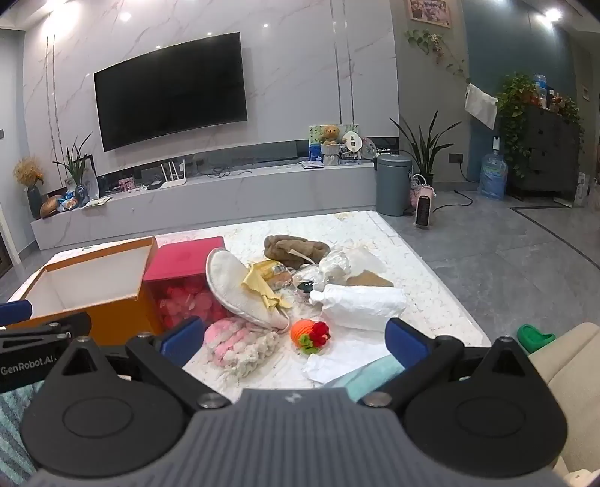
Query: Who's closer to the camera, the point at (480, 297) or the point at (129, 136)?
Result: the point at (480, 297)
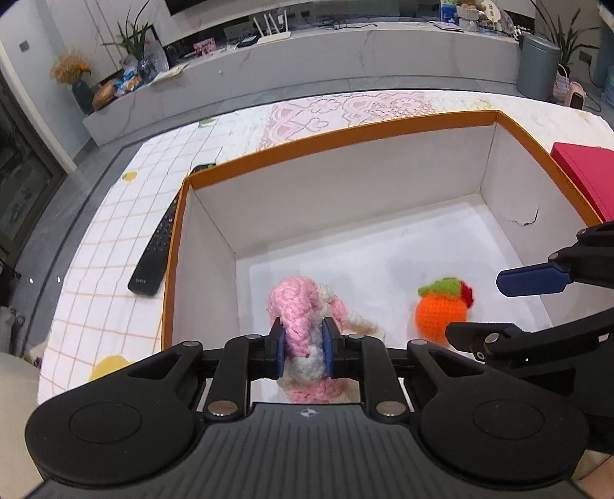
Query: Who's closer to the camera, the point at (234, 62) or the point at (205, 339)?
Result: the point at (205, 339)
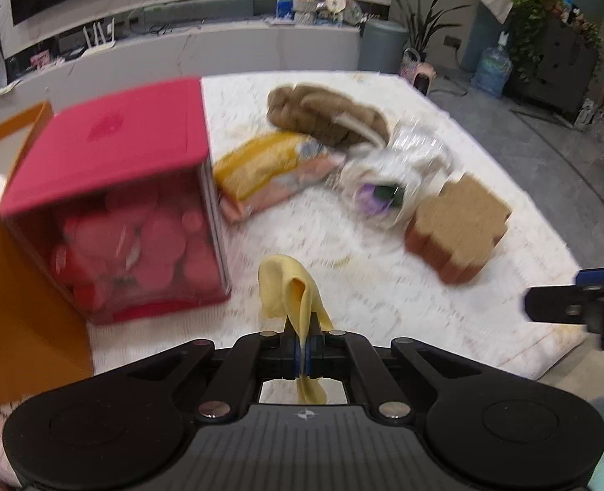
Query: Who's closer to the camera, the point at (333, 288) or the point at (112, 179)?
Result: the point at (112, 179)
